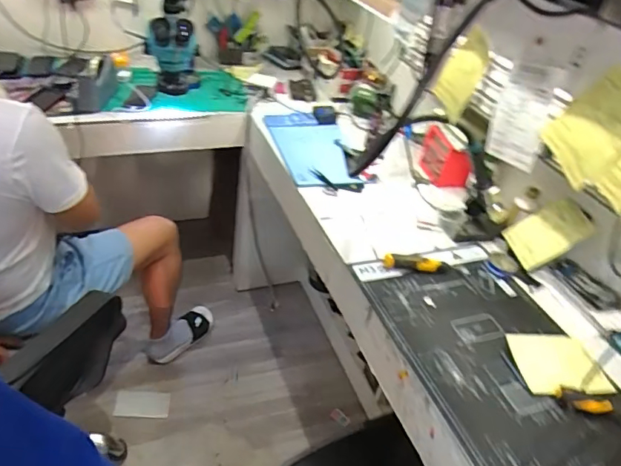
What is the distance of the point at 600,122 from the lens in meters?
0.659

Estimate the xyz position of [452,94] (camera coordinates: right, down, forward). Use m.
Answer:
(0.256, -0.252, 0.923)

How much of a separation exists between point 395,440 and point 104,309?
0.720m

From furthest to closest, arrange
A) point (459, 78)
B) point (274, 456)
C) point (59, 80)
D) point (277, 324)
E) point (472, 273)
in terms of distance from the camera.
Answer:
point (277, 324) → point (274, 456) → point (59, 80) → point (472, 273) → point (459, 78)

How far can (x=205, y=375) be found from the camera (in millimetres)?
1610

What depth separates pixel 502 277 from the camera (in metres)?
1.060

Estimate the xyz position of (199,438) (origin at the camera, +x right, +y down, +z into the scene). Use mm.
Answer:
(-336, 618, 1473)

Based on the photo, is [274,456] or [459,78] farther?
[274,456]

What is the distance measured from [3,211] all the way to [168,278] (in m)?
0.672

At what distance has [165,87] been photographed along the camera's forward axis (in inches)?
48.29

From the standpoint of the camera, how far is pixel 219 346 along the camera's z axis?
5.629ft

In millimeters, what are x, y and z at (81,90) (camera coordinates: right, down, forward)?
(-575, -360, 1210)

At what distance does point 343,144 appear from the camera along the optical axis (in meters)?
1.370

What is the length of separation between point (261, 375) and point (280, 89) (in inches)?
36.84

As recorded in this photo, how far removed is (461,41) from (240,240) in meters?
1.149

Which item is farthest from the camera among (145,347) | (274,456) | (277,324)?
(277,324)

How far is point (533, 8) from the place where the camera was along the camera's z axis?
0.722m

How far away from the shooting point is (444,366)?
852 millimetres

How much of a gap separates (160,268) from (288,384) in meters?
0.610

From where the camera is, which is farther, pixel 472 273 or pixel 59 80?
pixel 59 80

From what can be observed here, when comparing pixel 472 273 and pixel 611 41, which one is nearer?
pixel 611 41

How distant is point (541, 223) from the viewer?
108.4cm

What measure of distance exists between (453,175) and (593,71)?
0.595m
